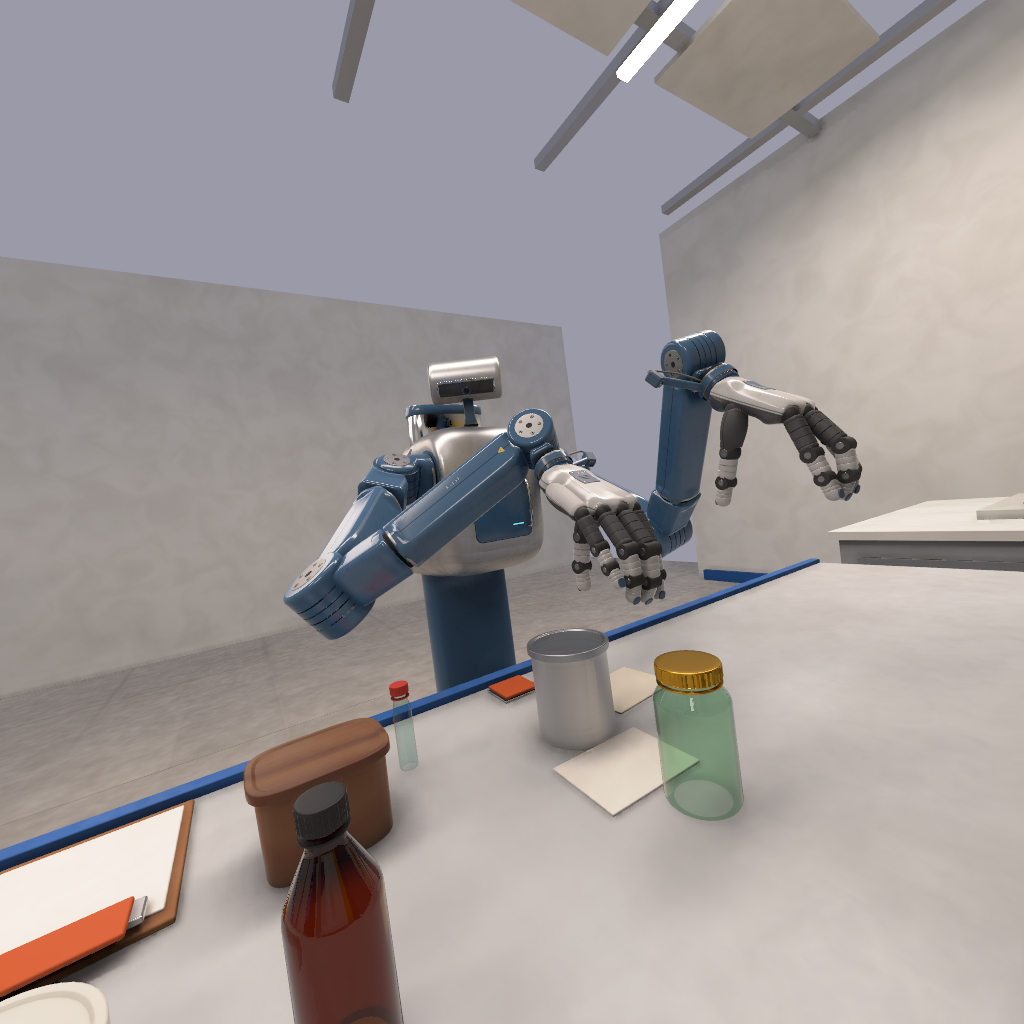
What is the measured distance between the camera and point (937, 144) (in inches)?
129.94

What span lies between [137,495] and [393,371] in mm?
3319

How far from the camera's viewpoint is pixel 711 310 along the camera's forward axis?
4926 mm

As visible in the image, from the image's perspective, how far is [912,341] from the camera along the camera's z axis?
3550 millimetres

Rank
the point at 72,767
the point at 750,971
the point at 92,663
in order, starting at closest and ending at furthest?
the point at 750,971 < the point at 72,767 < the point at 92,663

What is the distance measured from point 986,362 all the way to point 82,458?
794.0 cm

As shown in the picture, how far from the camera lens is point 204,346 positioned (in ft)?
16.814

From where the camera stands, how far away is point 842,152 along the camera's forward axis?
3.781 m

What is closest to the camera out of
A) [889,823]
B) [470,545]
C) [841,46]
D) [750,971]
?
[750,971]

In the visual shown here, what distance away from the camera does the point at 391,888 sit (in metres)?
0.364

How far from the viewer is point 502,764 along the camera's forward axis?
1.694 ft

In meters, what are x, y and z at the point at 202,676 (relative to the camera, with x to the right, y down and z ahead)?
(-2.834, 1.506, 4.075)

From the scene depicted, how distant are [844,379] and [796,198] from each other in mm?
1752

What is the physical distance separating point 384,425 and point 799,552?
521.2 cm

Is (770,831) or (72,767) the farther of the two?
(72,767)

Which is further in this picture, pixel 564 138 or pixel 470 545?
pixel 564 138

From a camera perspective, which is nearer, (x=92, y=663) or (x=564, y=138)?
(x=564, y=138)

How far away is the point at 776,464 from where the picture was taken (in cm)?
454.2

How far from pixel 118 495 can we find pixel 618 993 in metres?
6.093

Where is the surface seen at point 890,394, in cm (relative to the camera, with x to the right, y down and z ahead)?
(315.1, -97.8, 370.6)

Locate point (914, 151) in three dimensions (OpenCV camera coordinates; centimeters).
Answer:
(308.2, -276.0, 340.9)

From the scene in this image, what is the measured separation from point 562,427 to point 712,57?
16.696 ft

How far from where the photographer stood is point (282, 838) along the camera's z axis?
1.235ft
